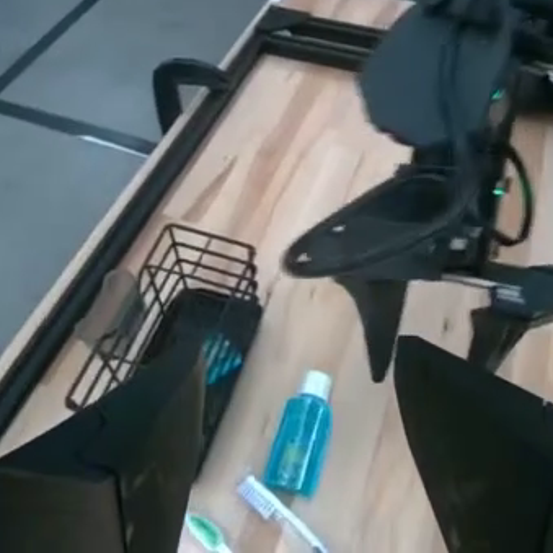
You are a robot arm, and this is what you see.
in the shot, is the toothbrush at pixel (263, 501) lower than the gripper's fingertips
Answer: yes
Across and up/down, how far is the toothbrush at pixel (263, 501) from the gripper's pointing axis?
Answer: 0.7 cm left, 23.0 cm down
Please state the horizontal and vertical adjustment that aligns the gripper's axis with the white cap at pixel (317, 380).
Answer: 3.6 cm right, 17.4 cm down
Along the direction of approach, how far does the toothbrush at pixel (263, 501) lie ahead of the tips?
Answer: 19.7 cm
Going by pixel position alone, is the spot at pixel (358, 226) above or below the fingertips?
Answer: above
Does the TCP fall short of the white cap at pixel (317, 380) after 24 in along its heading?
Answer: no
